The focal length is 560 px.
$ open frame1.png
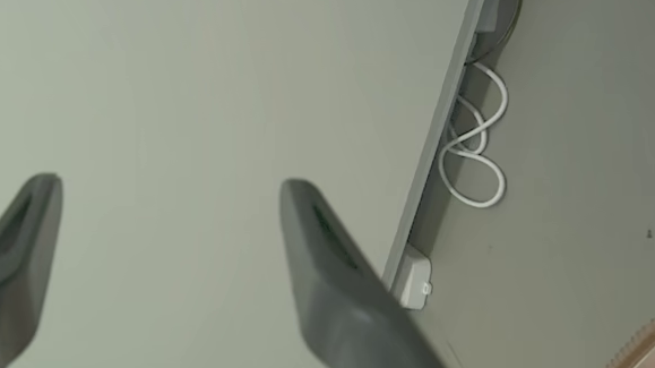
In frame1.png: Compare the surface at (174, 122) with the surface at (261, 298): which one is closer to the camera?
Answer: The surface at (174, 122) is closest.
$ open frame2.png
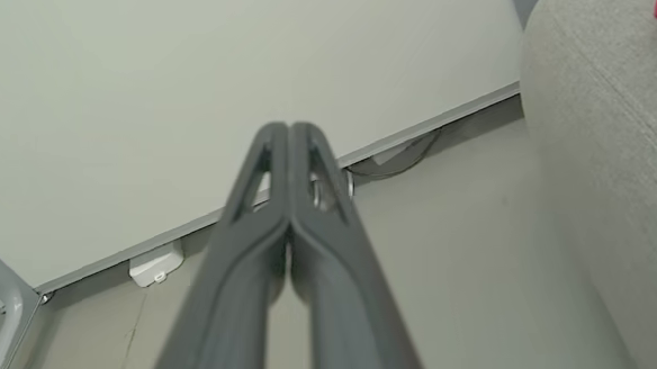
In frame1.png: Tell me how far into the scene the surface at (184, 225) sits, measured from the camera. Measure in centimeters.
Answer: It's roughly 83.5 cm from the lens.
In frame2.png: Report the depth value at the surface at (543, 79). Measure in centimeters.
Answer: That's 42.5 cm.
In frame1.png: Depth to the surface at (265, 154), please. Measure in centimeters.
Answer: Roughly 81.1 cm from the viewpoint.
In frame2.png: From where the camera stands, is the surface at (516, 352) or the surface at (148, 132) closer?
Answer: The surface at (516, 352) is nearer the lens.
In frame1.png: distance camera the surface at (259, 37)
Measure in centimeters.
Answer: 72.3 cm from the camera.
